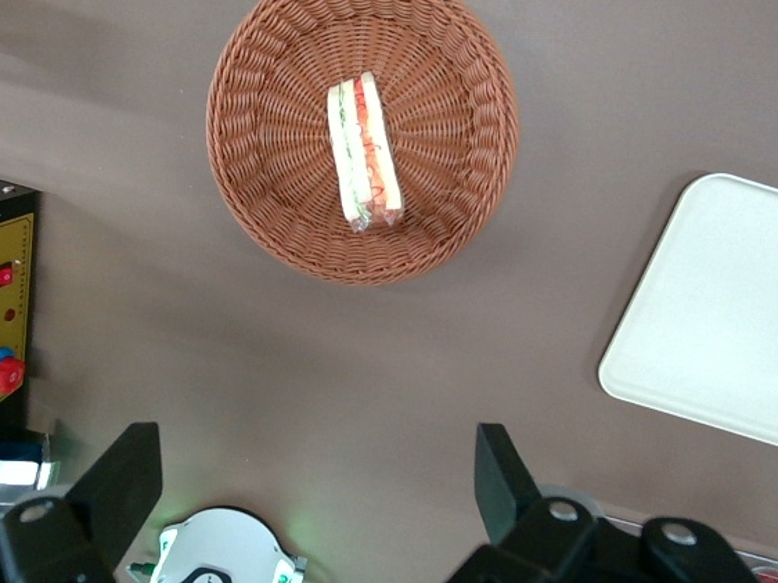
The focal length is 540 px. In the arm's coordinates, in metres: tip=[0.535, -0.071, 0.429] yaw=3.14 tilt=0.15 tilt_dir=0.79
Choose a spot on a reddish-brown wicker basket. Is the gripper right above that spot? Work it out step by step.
Reddish-brown wicker basket: at (341, 22)
Where the gripper would land: (382, 225)
Gap right in the image: about -0.045 m
Gap up in the image: about 0.177 m
Image right, in the arm's axes = (cos(yaw), sin(yaw)) = (cos(3.14), sin(3.14)) = (-1.000, 0.002)
Image up, in the arm's axes = (-sin(yaw), cos(yaw)) = (-0.002, -1.000)
Move = gap right * image right + gap up * image up = -0.045 * (-1.000, 0.002) + 0.177 * (-0.002, -1.000) = (0.045, -0.177) m
Target = tip + move = (0.535, -0.071) + (0.045, -0.177) = (0.580, -0.248) m
Length of the move = sqrt(0.045^2 + (-0.177)^2) = 0.183 m
Lined up (within 0.02 m)? 0.183 >= 0.02, so no
